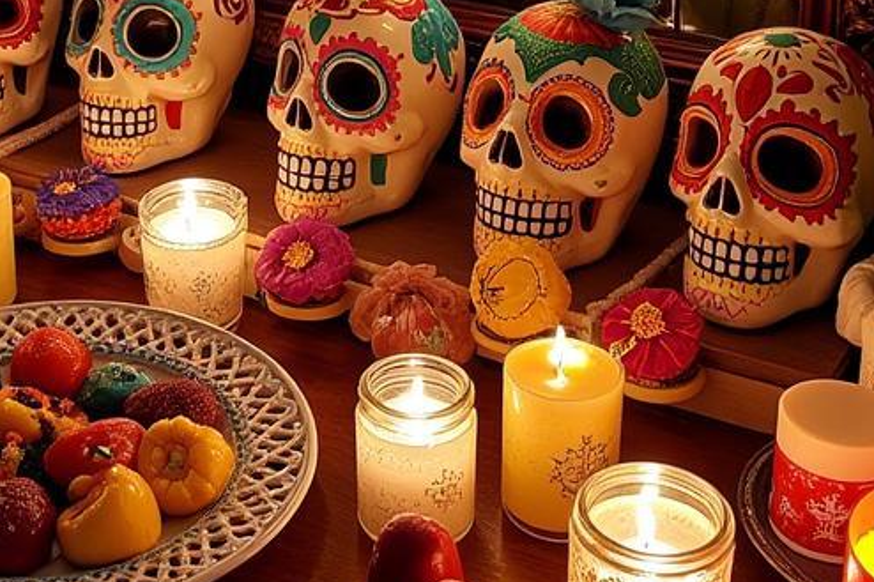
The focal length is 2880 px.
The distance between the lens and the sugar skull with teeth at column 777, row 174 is 1.343 meters.
